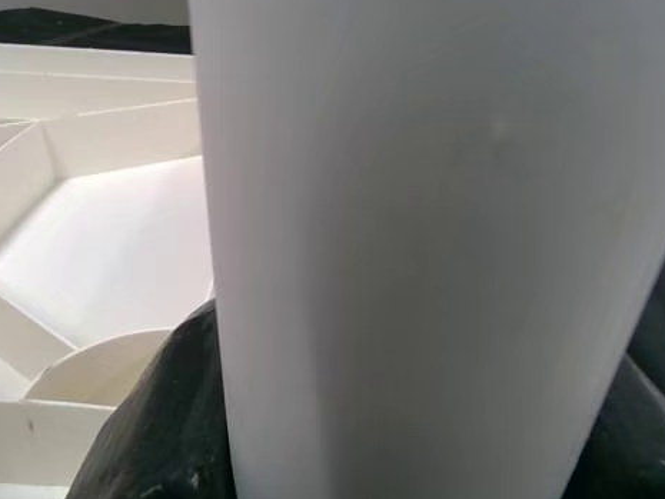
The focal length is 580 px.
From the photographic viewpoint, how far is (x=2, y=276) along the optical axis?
0.782 feet

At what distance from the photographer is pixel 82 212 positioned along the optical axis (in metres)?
0.29

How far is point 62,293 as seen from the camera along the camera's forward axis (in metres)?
0.23

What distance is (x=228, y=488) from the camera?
0.06 m

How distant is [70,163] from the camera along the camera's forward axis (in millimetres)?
322

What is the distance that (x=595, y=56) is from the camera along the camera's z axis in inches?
1.85

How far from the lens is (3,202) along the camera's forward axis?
0.906 ft

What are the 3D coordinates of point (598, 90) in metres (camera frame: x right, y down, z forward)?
(0.022, -0.013, 0.048)

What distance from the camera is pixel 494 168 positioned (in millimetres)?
51

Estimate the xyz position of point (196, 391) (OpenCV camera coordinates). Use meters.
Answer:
(-0.015, 0.015, 0.062)

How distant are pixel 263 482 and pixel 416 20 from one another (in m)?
0.05

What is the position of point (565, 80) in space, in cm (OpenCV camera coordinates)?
(1.9, -1.4, 4.8)

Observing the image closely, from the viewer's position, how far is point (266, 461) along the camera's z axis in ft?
0.19
